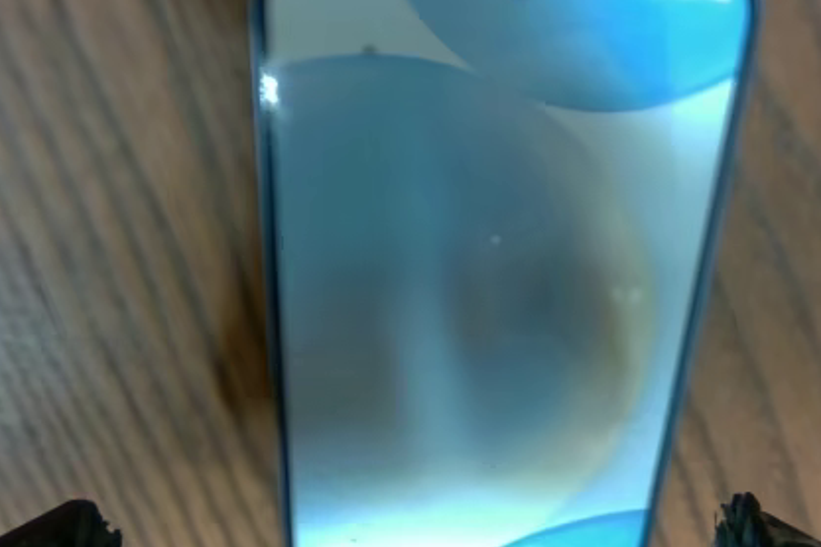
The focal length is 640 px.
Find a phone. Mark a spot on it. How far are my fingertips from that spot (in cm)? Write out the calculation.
Where the fingertips would meet: at (414, 538), depth ≈ 9.5 cm
Phone: at (501, 93), depth ≈ 9.4 cm
Ahead = object depth - fingertip depth = 9.4 - 9.5 = -0.1 cm
Right of the fingertips ≈ 1.3 cm
Down from the fingertips ≈ -6.6 cm
Total distance = √(ahead² + right² + down²) = √((-0.1)² + 1.3² + (-6.6)²) = 6.7 cm
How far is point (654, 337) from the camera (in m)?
0.11
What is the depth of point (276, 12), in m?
0.09
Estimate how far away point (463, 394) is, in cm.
11.2
